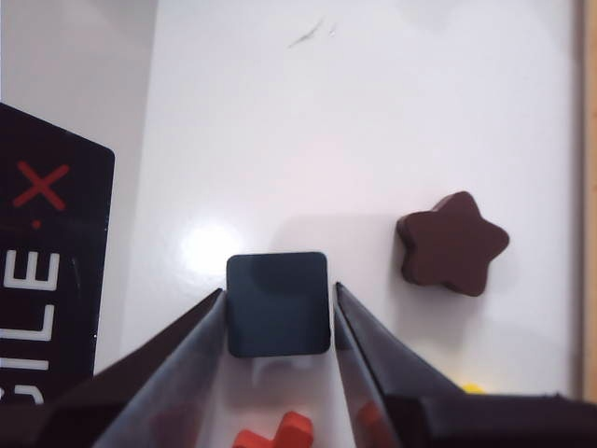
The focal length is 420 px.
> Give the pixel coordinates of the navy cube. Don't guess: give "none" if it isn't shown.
column 278, row 303
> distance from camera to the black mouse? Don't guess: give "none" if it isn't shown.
none
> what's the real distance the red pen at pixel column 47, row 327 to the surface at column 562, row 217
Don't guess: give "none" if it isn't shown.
none
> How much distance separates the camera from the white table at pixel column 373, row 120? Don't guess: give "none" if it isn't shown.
around 0.145 m
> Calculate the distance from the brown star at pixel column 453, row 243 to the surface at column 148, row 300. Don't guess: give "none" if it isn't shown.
around 0.104 m
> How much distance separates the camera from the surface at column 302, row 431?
around 0.130 m
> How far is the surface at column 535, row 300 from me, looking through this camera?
around 0.140 m
